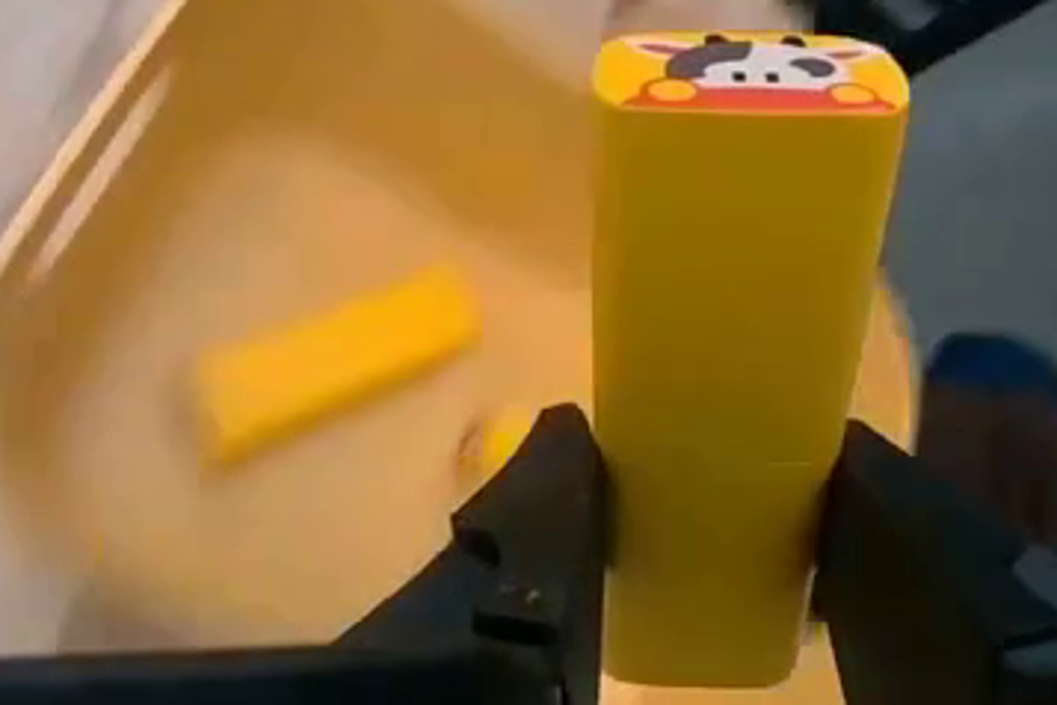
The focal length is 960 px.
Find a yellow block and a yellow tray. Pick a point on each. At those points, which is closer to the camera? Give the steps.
Yellow block: pixel (753, 114), depth: about 7.3 cm
Yellow tray: pixel (333, 137), depth: about 25.8 cm
Depths: 7.3 < 25.8
Closer to the camera: yellow block
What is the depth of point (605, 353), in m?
0.09
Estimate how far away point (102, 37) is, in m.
0.25
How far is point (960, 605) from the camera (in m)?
0.07
